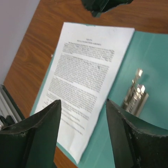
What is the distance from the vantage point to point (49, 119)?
0.101 m

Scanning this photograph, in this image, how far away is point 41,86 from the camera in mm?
416

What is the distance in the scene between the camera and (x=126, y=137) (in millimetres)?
78

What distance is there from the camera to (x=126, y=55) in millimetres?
269

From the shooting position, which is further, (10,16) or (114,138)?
(10,16)

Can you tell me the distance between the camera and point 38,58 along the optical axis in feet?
1.500

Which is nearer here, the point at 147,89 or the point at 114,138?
the point at 114,138

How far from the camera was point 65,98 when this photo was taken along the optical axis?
0.344 meters

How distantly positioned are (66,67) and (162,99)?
23.6 centimetres

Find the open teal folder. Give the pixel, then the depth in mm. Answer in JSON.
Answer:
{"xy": [165, 69], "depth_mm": 222}

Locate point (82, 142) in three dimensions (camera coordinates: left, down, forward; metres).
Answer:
(0.003, 0.124, 0.291)

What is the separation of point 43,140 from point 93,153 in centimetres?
21.6

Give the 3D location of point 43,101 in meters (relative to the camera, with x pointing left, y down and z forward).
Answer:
(0.117, 0.051, 0.397)

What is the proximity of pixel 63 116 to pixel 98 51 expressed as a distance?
0.176 meters

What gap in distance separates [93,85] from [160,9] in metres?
0.188

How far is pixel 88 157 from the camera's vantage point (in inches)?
10.92

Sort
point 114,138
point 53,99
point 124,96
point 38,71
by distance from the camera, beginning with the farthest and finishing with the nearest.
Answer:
point 38,71 → point 53,99 → point 124,96 → point 114,138

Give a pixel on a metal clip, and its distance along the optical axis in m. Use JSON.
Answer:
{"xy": [136, 92], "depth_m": 0.243}

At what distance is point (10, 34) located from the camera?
21.03 inches

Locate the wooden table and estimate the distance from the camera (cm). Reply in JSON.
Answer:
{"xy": [33, 45], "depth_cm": 49.5}

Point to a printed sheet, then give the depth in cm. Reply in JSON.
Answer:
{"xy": [85, 77], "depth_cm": 31.9}
